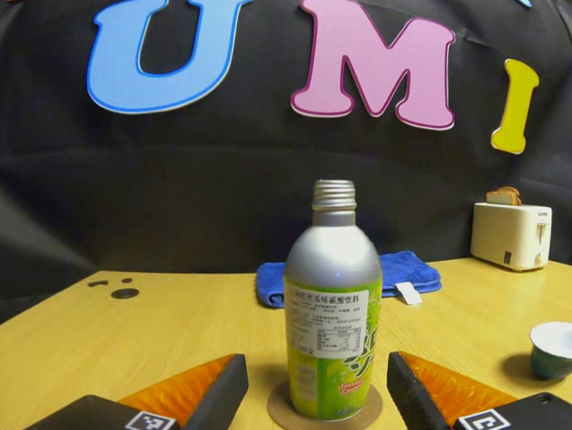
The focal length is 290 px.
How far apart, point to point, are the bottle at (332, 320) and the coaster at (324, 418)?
10.1 centimetres or so.

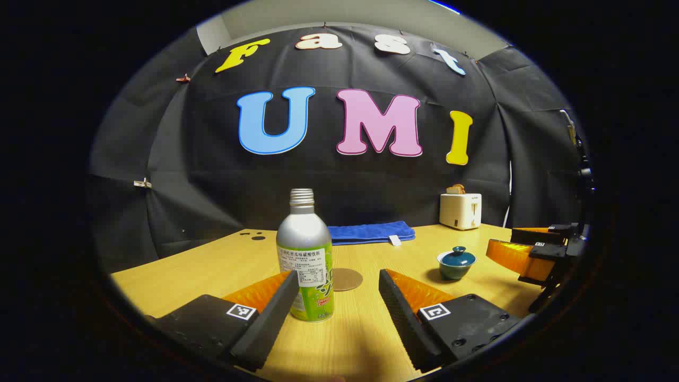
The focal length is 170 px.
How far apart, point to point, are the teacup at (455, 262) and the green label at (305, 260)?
25.1 centimetres or so.

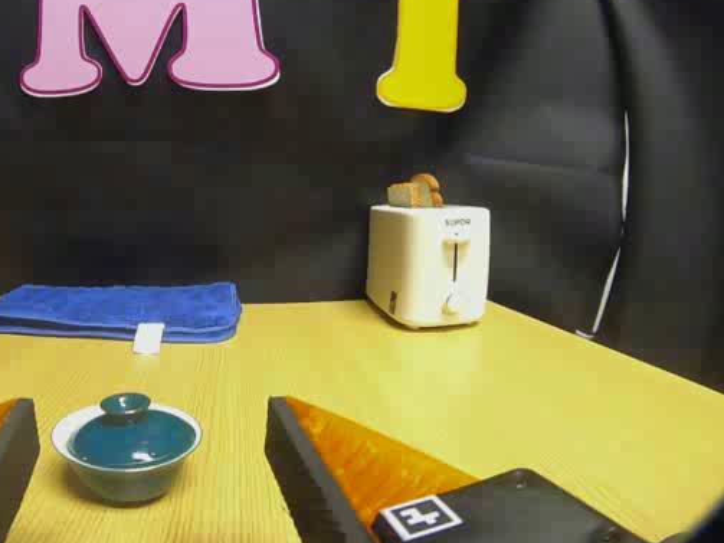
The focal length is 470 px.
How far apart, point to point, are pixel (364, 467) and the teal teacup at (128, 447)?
14.6 centimetres or so.

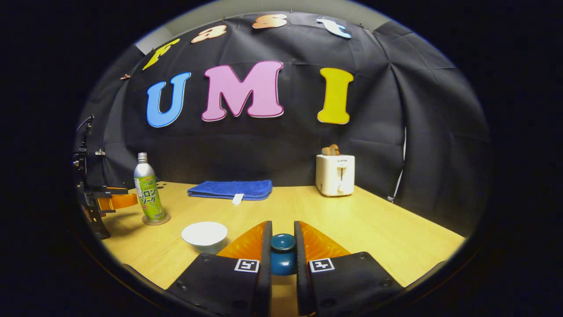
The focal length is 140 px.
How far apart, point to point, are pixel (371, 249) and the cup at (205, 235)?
29.3 centimetres or so.

